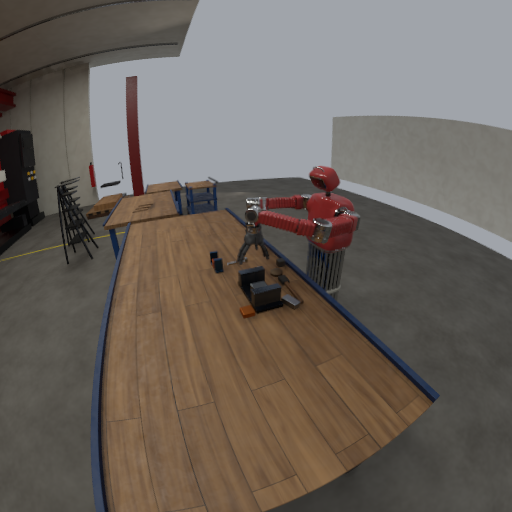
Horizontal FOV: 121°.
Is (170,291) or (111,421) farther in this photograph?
(170,291)

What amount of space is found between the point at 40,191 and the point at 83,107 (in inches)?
139.27

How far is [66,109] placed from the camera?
5.71 metres

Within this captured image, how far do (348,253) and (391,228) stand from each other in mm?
1967

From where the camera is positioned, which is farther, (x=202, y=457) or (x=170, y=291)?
(x=170, y=291)

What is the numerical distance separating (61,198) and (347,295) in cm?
460.4

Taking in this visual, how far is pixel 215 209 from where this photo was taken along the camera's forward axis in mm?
5070

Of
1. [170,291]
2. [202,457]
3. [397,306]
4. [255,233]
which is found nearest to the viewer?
[202,457]

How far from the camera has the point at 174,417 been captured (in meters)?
0.63

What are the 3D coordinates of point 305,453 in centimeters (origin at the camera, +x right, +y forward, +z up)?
(14.2, 52.6, -56.6)

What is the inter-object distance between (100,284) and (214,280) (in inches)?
94.15

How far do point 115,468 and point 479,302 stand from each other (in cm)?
389.2

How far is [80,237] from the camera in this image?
10.875 ft

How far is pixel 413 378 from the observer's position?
69.1 centimetres

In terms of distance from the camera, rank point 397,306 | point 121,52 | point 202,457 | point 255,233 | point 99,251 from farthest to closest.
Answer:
point 121,52
point 99,251
point 397,306
point 255,233
point 202,457

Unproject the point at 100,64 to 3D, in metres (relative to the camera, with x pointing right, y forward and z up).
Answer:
(-5.870, 5.789, 7.229)

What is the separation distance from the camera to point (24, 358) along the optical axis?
4.972ft

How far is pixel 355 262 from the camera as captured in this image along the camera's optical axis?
3368 mm

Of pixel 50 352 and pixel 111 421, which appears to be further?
pixel 50 352

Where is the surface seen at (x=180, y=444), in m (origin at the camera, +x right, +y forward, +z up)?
(-0.224, 0.546, -0.560)

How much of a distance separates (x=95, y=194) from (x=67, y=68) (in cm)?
522.1

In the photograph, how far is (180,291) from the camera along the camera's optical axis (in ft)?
4.22

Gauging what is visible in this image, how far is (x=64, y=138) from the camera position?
6150mm
